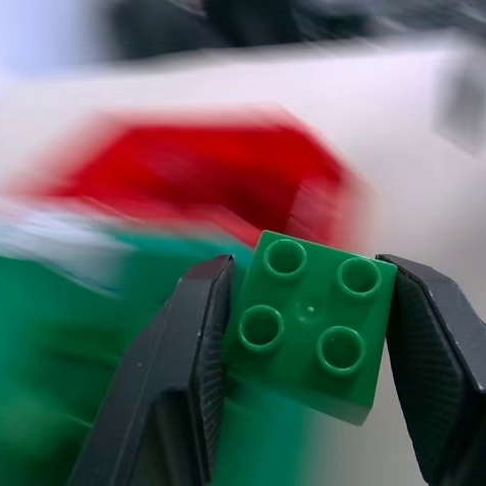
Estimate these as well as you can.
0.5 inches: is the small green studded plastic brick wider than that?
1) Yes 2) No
1
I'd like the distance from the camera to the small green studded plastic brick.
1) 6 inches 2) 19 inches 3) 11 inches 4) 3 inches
4
